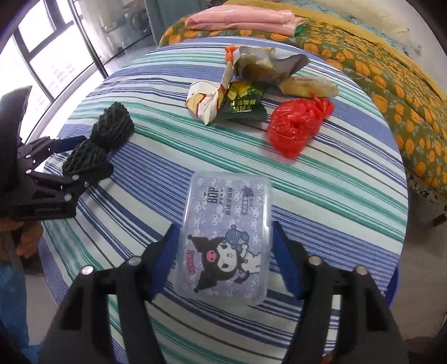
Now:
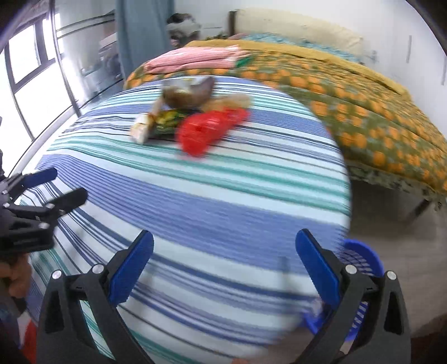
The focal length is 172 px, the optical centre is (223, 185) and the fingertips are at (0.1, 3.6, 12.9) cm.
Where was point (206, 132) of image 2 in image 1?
[302, 130]
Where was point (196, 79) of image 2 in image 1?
[276, 50]
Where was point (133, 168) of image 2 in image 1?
[203, 161]
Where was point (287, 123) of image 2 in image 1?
[362, 123]
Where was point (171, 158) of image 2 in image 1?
[254, 154]
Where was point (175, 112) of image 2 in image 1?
[248, 86]
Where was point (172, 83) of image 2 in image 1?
[248, 50]
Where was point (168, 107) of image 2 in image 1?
[236, 77]
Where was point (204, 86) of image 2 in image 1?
[288, 63]
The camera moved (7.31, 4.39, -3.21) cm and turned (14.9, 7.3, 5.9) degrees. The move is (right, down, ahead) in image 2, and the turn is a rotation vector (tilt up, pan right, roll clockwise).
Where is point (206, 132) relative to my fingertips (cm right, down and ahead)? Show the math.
In image 1: (302, 130)
Lens distortion: too large to triangulate
Depth ≈ 19.7 cm
Right of the camera = (x - centre x) · depth / focal length = (206 - 223) · 19.7 / 172 = -1.9 cm
Down from the camera = (y - centre y) · depth / focal length = (132 - 185) · 19.7 / 172 = -6.1 cm
From the fingertips = (right, down, depth) - fingertips = (-1.9, -6.1, 19.7) - (0.1, 3.6, 12.9) = (-2.0, -9.7, 6.8) cm
Would closing now pinch that exact spot? no
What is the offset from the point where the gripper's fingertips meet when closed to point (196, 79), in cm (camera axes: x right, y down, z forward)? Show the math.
In image 1: (276, 50)
Lens distortion: too large to triangulate
Depth ≈ 23.5 cm
Right of the camera ≈ -4.2 cm
Down from the camera ≈ -16.9 cm
From the fingertips = (right, down, depth) - fingertips = (-4.2, -16.9, 23.5) - (0.1, 3.6, 12.9) = (-4.3, -20.5, 10.6) cm
Would closing now pinch that exact spot? no
